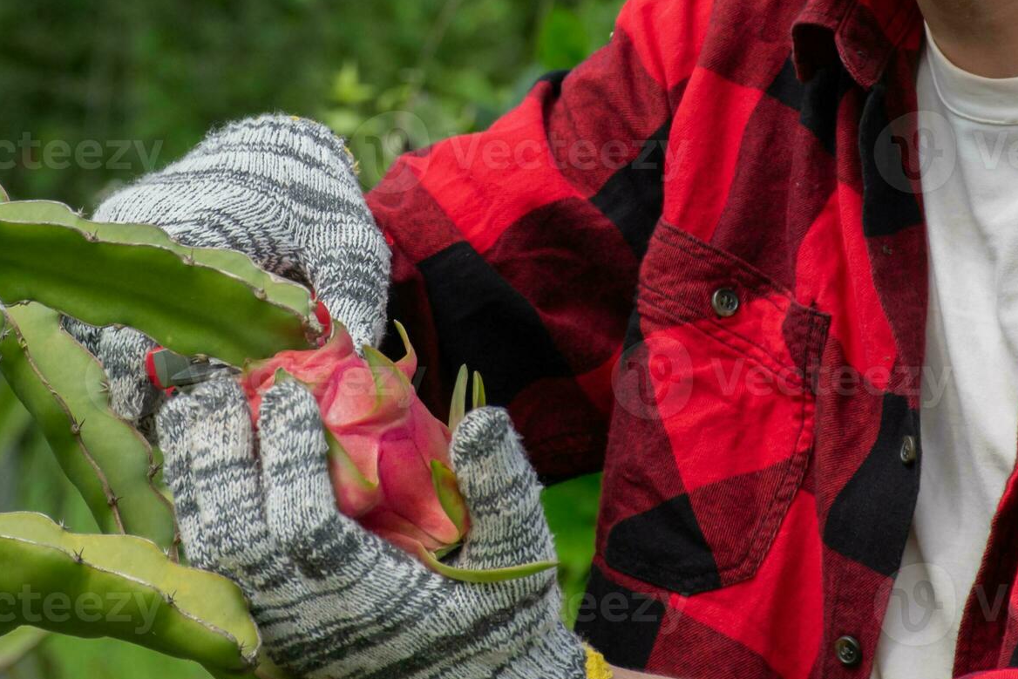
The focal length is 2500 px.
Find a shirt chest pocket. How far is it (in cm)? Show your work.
Pixel: (709, 418)
Edges: (680, 591), (729, 256)
Size in pixels = sqrt((729 - 680)^2 + (591 - 256)^2) = 339 px
Actual size: about 15.6 cm
Distance = focal length * actual size / size in pixels = 2500 * 15.6 / 339 = 115.0 cm
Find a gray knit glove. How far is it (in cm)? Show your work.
Pixel: (265, 222)
Edges: (67, 327), (358, 179)
Size in pixels = sqrt((358 - 67)^2 + (327 - 179)^2) = 326 px
Actual size: about 13.8 cm
Distance = focal length * actual size / size in pixels = 2500 * 13.8 / 326 = 105.8 cm
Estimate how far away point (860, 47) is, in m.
1.151
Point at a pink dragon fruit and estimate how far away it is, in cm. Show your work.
Pixel: (377, 440)
Edges: (313, 349), (453, 546)
Size in pixels = sqrt((453 - 313)^2 + (546 - 349)^2) = 242 px
Actual size: about 8.4 cm
Distance = focal length * actual size / size in pixels = 2500 * 8.4 / 242 = 86.8 cm
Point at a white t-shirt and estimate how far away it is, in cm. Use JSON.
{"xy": [992, 303], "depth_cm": 112.6}
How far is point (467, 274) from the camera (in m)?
1.176
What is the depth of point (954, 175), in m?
1.148
